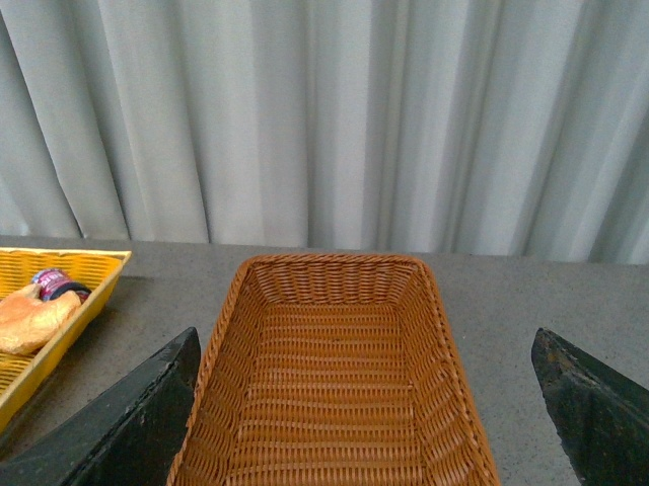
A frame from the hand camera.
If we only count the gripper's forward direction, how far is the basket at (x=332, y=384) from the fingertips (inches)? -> 8.6 inches.
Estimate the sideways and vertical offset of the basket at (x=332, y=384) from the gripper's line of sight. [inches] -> Left 0.1 inches, down 10.4 inches.
